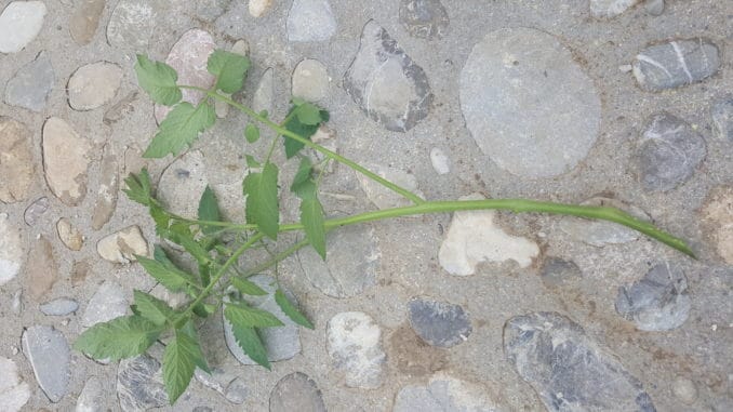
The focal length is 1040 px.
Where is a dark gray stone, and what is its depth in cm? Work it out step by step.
Position in the image: (387, 81)
Endpoints: (361, 32), (411, 128)
Span in pixels = √((411 − 361)² + (128 − 32)²) = 108 px
Physical span ≈ 6.4 cm
Distance = focal length × physical span ÷ span in pixels = 1040 × 6.4 ÷ 108 = 61.6 cm
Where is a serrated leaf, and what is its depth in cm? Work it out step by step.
Position in the image: (118, 337)
Endpoints: (74, 346), (163, 329)
Span in pixels = √((163 − 74)² + (346 − 329)²) = 91 px
Physical span ≈ 5.3 cm
Distance = focal length × physical span ÷ span in pixels = 1040 × 5.3 ÷ 91 = 60.6 cm
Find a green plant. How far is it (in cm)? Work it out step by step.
Position in the image: (252, 231)
Endpoints: (75, 344), (680, 240)
Span in pixels = √((680 − 75)² + (344 − 240)²) = 614 px
Physical span ≈ 36.0 cm
Distance = focal length × physical span ÷ span in pixels = 1040 × 36.0 ÷ 614 = 61.0 cm
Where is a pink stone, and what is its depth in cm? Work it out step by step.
Position in the image: (190, 66)
Endpoints: (159, 122), (201, 30)
Span in pixels = √((201 − 159)² + (122 − 30)²) = 101 px
Physical span ≈ 6.5 cm
Distance = focal length × physical span ÷ span in pixels = 1040 × 6.5 ÷ 101 = 66.9 cm
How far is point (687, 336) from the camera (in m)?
0.567
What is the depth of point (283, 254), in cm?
62.1
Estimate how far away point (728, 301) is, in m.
0.560
